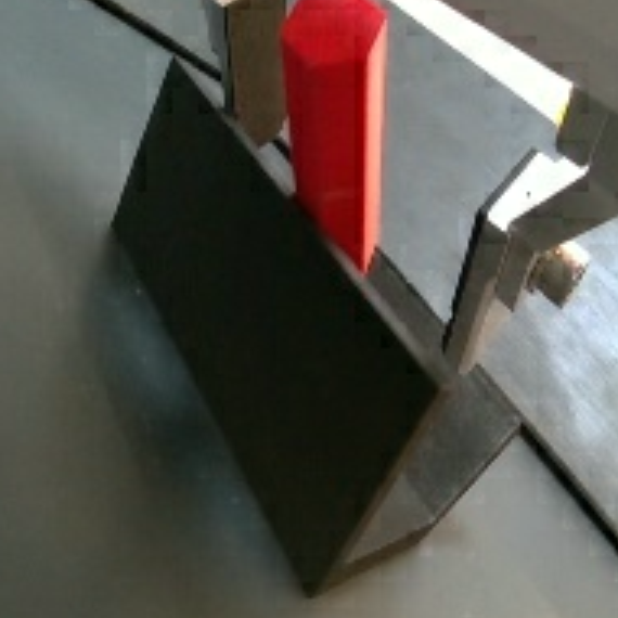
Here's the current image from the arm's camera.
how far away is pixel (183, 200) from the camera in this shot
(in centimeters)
I'd estimate 15 cm.
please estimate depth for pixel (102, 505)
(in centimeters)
Estimated at 10 cm.
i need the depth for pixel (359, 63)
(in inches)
Roughly 4 in from the viewpoint.
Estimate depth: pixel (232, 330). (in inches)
It's roughly 5 in from the lens.
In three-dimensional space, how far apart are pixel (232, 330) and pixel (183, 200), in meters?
Somewhere around 0.04 m.
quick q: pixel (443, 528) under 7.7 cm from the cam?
no
